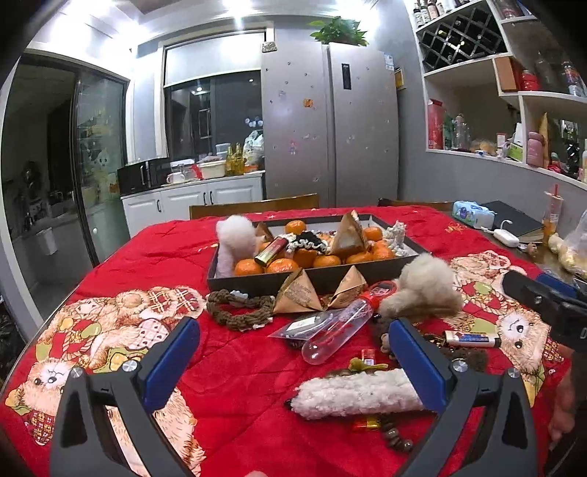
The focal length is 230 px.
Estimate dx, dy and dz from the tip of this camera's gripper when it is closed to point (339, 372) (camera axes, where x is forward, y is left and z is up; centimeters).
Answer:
(0.9, -3.2, -5.0)

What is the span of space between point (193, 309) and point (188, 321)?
175 millimetres

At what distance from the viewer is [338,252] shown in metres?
0.300

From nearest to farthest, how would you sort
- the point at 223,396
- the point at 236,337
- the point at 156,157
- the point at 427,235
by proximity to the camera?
the point at 223,396 < the point at 236,337 < the point at 427,235 < the point at 156,157

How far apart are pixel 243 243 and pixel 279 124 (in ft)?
3.695

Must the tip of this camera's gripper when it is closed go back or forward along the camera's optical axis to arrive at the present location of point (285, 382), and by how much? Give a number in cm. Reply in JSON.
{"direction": "forward", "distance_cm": 3.4}

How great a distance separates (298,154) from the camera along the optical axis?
1247 millimetres

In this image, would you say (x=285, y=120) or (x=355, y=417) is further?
(x=285, y=120)

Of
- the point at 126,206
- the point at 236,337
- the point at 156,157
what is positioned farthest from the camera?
the point at 156,157

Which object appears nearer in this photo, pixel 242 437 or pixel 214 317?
pixel 242 437

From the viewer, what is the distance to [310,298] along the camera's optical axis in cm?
23.4

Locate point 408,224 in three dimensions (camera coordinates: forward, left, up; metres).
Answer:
(0.510, -0.285, 0.071)

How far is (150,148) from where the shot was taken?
1.718m

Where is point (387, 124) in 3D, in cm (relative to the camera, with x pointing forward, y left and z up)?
(119.9, -60.1, 82.5)

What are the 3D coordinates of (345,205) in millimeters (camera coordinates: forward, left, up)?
(1398, -327, 302)

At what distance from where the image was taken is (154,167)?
4.967 feet

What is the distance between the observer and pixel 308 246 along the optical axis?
29.3 centimetres

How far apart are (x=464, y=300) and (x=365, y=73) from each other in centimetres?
146.2

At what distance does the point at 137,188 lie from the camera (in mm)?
1519

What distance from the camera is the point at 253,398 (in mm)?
150

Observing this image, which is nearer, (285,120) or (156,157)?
(285,120)

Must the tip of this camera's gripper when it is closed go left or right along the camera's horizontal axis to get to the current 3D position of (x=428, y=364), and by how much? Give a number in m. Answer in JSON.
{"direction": "right", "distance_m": 0.052}

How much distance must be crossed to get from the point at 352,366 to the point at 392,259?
0.581ft

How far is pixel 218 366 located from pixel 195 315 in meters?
0.085

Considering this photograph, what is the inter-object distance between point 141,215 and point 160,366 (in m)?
2.057

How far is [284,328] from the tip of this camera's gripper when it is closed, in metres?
0.092

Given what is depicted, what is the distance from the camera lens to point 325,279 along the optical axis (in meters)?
0.271
